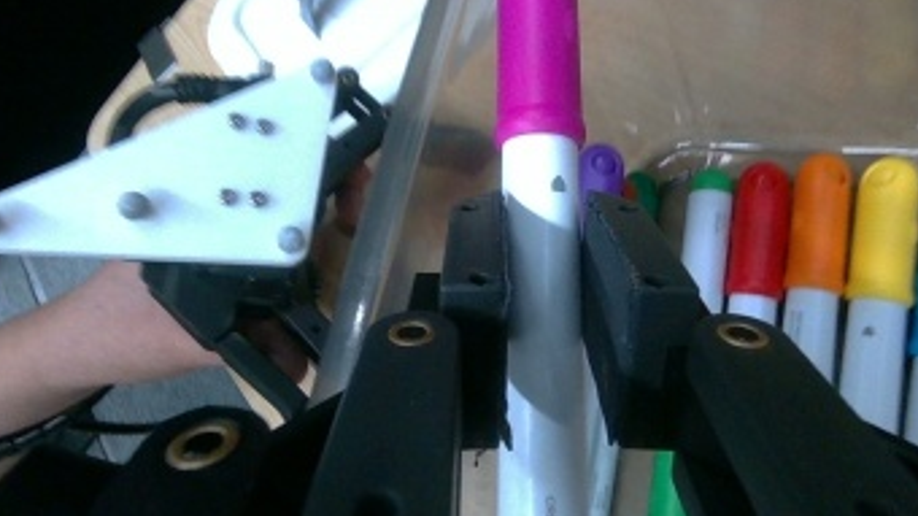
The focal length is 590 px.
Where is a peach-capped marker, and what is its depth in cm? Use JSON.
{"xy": [822, 195], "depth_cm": 18.7}
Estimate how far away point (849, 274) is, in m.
0.18
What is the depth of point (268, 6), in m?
0.36
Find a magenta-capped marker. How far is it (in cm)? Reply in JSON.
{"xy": [538, 49], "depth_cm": 10.4}
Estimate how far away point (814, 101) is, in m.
0.22
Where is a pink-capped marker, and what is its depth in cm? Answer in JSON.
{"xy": [544, 468], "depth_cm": 8.8}
